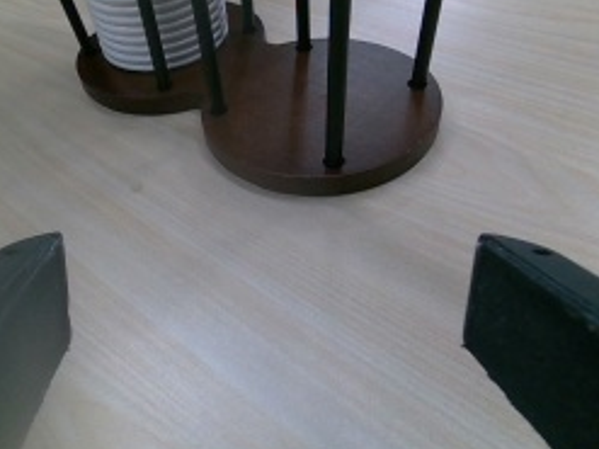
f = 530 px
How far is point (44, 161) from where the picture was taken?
It's roughly 24.2 cm from the lens.
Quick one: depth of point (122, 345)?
17.3 cm or so.
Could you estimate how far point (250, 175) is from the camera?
That's 21.9 cm.
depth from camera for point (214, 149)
Depth: 22.7 cm.
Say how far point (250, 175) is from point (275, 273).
Best guess: 4.7 cm.
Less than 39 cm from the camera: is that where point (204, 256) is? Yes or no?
Yes.
